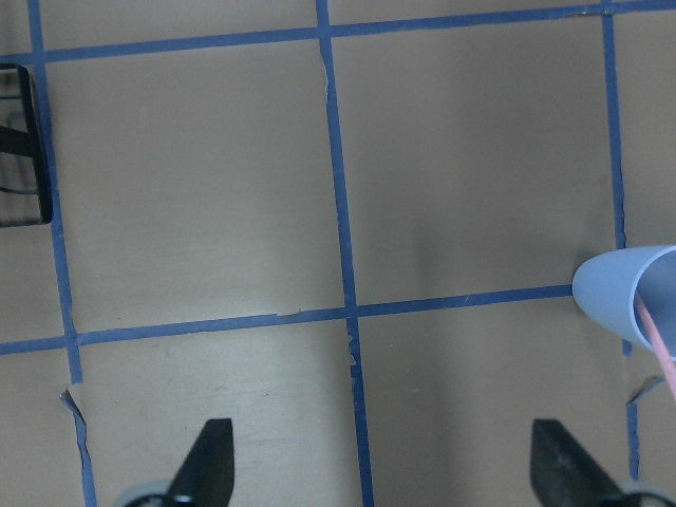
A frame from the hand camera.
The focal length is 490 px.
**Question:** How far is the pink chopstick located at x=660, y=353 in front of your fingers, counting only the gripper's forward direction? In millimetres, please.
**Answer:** 175 mm.

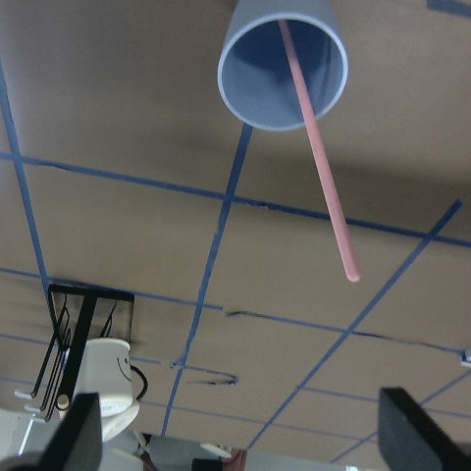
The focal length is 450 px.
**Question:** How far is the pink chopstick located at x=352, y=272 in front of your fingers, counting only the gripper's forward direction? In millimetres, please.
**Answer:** 89 mm.

